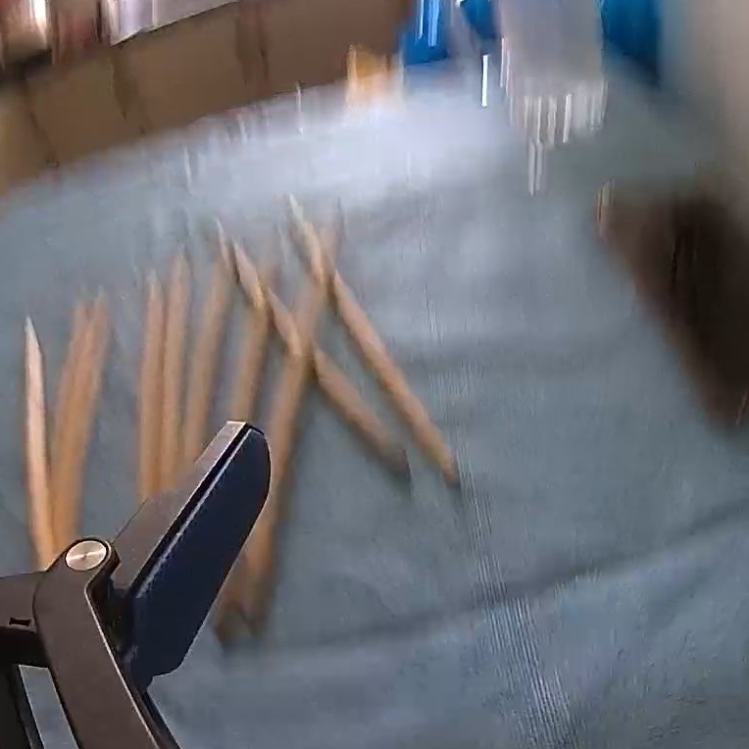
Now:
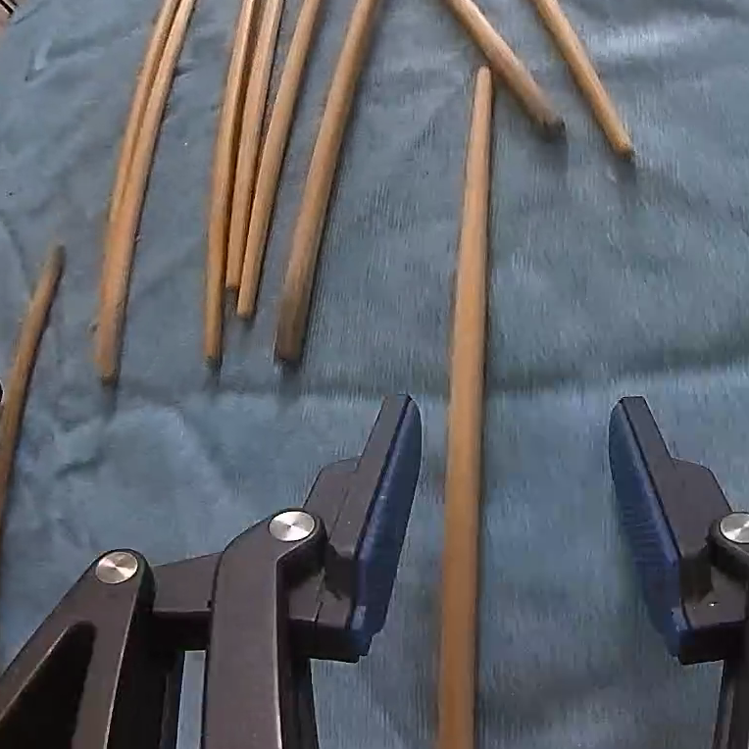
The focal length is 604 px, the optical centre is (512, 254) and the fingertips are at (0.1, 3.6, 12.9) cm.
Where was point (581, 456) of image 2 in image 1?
[448, 668]
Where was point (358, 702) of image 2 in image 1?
out of view
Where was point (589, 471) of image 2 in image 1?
[457, 674]
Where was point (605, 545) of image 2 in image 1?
[482, 722]
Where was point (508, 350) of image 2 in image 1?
[386, 608]
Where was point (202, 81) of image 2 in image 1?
[117, 428]
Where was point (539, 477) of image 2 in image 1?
[422, 684]
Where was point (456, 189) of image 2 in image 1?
[335, 510]
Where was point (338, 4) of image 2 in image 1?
[227, 371]
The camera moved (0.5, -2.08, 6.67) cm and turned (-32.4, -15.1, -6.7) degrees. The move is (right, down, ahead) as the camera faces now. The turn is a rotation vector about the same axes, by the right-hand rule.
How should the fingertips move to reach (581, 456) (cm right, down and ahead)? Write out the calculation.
Match in image 1: (448, 668)
Lens distortion: too large to triangulate
Depth: about 13.1 cm
Right of the camera: about 1.6 cm
Down from the camera: about 4.6 cm
Offset = (right, down, depth) - fingertips = (1.6, 4.6, 13.1) - (0.1, 3.6, 12.9) = (1.5, 1.0, 0.2) cm
Between the fingers? yes
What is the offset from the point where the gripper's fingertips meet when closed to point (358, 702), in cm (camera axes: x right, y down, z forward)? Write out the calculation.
Match in image 1: out of view, so can't triangulate
Depth: about 11.5 cm
Right of the camera: about -3.8 cm
Down from the camera: about 11.0 cm
Offset = (right, down, depth) - fingertips = (-3.8, 11.0, 11.5) - (0.1, 3.6, 12.9) = (-3.9, 7.4, -1.4) cm
Between the fingers? no
